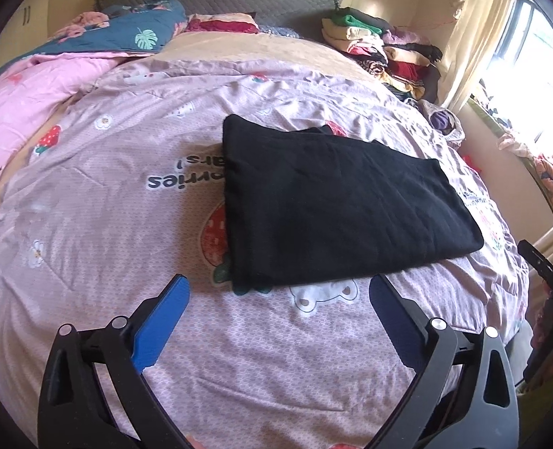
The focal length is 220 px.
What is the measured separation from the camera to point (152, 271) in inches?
6.94

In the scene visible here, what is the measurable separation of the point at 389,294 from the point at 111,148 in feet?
1.139

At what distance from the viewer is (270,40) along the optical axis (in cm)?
98.6

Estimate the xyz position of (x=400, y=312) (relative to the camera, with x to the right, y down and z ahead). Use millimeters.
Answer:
(52, 37, 77)

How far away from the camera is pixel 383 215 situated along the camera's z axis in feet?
0.800

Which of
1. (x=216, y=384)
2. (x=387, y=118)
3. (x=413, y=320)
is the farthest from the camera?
(x=387, y=118)

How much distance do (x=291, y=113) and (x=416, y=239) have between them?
0.310 m

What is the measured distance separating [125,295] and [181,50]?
946mm

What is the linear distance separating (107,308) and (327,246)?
215 millimetres

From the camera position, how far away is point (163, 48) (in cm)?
64.8

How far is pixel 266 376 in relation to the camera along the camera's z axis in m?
0.146

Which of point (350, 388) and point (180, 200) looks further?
point (180, 200)

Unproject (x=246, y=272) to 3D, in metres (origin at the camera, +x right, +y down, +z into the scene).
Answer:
(-0.024, 0.038, 0.170)

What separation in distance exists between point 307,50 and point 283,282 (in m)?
1.307

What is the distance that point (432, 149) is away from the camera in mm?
513

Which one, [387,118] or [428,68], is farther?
[428,68]

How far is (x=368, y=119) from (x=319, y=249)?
43.7 centimetres

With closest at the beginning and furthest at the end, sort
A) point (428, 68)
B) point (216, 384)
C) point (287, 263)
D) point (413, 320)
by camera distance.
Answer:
point (413, 320), point (216, 384), point (287, 263), point (428, 68)

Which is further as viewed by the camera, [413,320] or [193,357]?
[193,357]

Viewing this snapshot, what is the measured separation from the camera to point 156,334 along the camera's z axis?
2.89 inches

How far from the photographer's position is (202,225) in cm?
21.8

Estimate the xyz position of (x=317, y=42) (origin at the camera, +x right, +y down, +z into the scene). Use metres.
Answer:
(0.312, -1.387, 1.251)

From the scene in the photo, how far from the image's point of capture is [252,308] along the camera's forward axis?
0.182 metres
